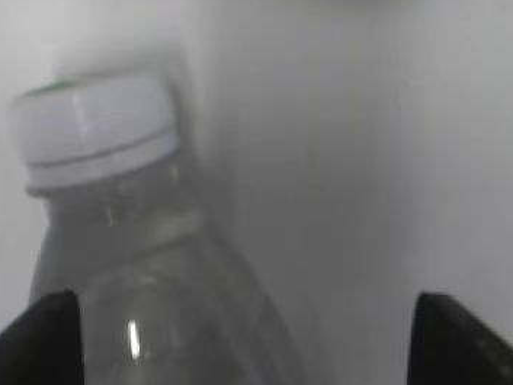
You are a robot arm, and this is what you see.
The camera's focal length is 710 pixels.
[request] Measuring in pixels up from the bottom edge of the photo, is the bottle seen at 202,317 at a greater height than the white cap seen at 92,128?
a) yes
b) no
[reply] b)
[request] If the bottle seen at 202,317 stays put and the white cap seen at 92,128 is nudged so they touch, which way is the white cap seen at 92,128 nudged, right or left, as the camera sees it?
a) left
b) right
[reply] b)
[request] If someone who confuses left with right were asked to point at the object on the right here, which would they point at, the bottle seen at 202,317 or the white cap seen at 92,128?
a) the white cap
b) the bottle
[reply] a)
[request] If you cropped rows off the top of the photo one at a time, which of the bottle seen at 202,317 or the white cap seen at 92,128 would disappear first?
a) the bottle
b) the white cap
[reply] b)
